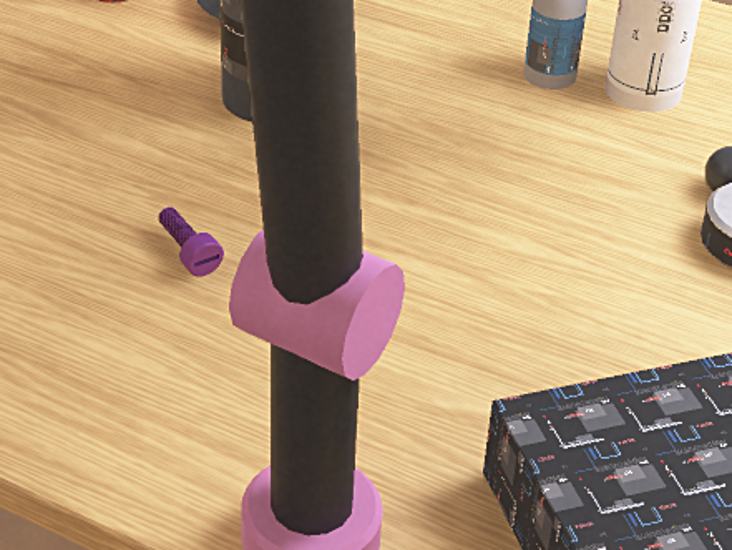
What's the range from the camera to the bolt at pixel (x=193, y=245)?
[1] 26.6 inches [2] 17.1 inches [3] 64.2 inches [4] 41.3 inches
4

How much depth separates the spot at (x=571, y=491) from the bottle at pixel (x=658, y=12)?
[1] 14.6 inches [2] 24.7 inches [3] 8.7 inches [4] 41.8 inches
1

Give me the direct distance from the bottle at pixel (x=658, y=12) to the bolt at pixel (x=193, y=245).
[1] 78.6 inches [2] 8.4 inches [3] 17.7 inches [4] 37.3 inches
3

